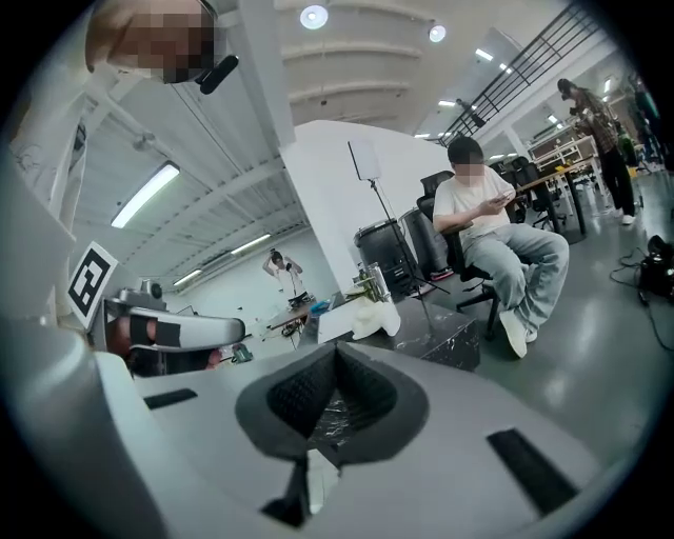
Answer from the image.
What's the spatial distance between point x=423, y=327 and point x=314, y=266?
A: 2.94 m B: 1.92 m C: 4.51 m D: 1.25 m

C: 4.51 m

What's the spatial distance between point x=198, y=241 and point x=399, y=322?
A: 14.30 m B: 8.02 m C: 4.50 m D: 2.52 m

C: 4.50 m

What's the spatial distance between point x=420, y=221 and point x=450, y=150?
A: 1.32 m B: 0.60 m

A: 1.32 m

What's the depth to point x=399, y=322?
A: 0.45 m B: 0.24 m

A: 0.45 m

